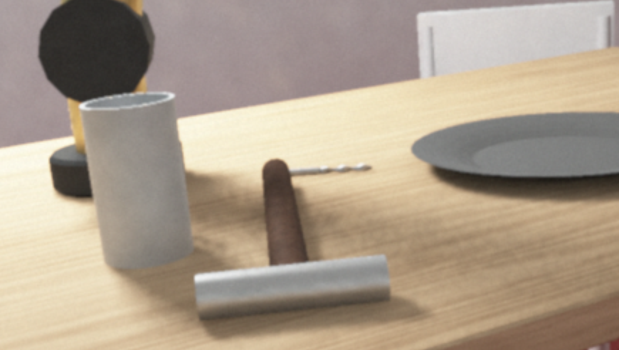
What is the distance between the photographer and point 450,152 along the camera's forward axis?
852mm

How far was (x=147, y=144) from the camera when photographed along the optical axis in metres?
0.62

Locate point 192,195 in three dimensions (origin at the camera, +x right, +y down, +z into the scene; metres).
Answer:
(-0.103, 0.018, 0.824)

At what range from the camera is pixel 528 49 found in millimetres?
2064

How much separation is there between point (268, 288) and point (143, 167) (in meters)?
0.15

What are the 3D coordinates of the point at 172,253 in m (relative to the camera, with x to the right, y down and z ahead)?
(-0.095, 0.055, 0.645)

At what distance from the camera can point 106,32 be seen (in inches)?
32.31

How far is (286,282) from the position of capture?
526mm

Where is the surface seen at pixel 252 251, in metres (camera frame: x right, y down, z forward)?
(-0.040, 0.054, 0.654)

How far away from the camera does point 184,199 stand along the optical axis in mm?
653

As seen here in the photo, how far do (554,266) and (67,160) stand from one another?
46.9 cm

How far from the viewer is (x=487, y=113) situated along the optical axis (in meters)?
1.08

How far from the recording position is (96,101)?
66.0cm

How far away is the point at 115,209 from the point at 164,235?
0.122 ft

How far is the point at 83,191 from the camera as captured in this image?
845 millimetres
